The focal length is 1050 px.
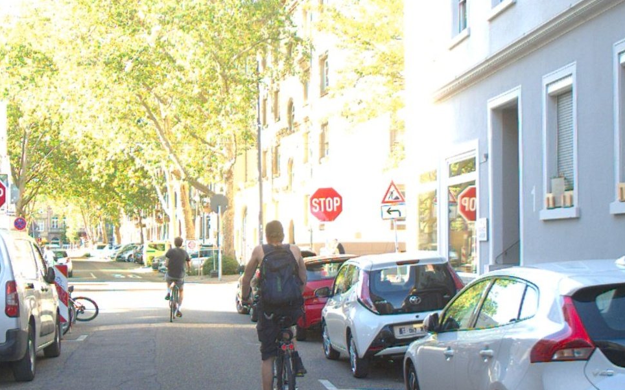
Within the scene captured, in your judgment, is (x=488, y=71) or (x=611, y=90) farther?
(x=488, y=71)

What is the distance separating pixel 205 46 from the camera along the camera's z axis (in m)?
45.4

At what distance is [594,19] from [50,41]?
124ft

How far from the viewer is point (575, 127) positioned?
51.5ft

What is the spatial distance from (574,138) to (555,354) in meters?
10.1

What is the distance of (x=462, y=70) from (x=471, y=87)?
0.74 meters

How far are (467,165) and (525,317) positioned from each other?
16.4 metres

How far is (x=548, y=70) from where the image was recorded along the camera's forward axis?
16.8 m

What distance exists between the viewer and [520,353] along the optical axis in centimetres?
650

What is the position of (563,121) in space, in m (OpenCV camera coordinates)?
(3.81, -1.06, 16.54)

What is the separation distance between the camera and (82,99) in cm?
5306

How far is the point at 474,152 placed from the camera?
2077cm

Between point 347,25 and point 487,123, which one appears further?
point 347,25

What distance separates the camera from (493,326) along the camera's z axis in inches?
287

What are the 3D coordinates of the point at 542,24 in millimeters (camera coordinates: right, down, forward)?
(3488, -2475, 16562)

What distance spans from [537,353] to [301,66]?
168ft

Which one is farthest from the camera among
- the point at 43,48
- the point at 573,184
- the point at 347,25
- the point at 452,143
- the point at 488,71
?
the point at 43,48

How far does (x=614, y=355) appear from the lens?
578cm

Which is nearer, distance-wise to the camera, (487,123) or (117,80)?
(487,123)

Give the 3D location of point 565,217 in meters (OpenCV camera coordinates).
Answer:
(3.72, 0.34, 15.94)

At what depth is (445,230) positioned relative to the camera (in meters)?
22.7

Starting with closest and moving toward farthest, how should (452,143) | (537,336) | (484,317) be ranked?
(537,336)
(484,317)
(452,143)

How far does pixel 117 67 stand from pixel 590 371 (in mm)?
43877
